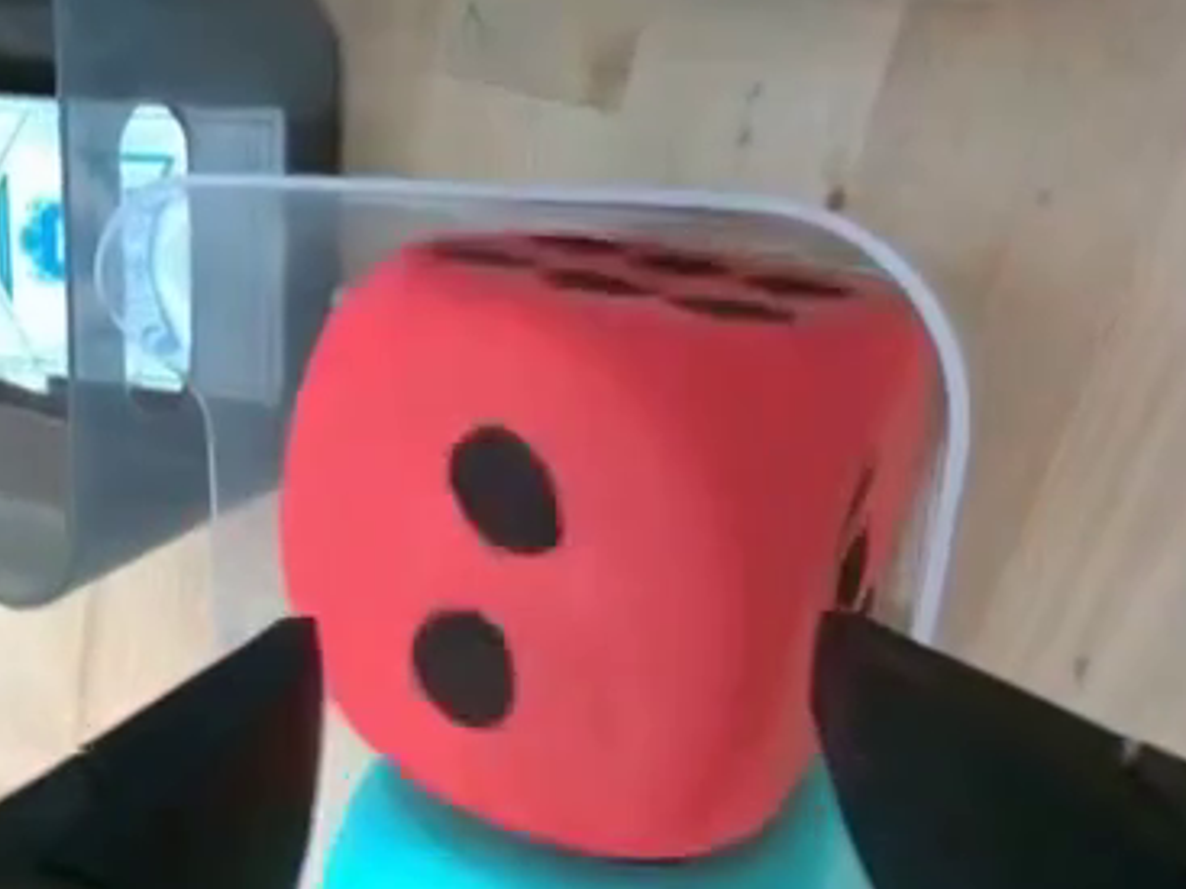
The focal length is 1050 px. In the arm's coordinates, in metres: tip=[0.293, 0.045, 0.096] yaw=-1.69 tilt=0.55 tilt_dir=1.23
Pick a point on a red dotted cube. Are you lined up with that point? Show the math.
Red dotted cube: pixel (618, 573)
Where the gripper would land: (639, 585)
Gap right in the image ≈ -0.002 m
Gap up in the image ≈ 0.001 m
Image right, in the arm's axes = (cos(yaw), sin(yaw)) = (cos(-1.69), sin(-1.69)) = (-0.119, -0.993)
Image up, in the arm's axes = (-sin(yaw), cos(yaw)) = (0.993, -0.119)
Move = gap right × image right + gap up × image up = -0.002 × (-0.119, -0.993) + 0.001 × (0.993, -0.119) = (0.001, 0.002) m
New position = tip + move = (0.293, 0.045) + (0.001, 0.002) = (0.294, 0.047) m
Distance to move = √(0.001² + 0.002²) = 0.002 m
Lined up (within 0.02 m)? 0.002 < 0.02, so yes
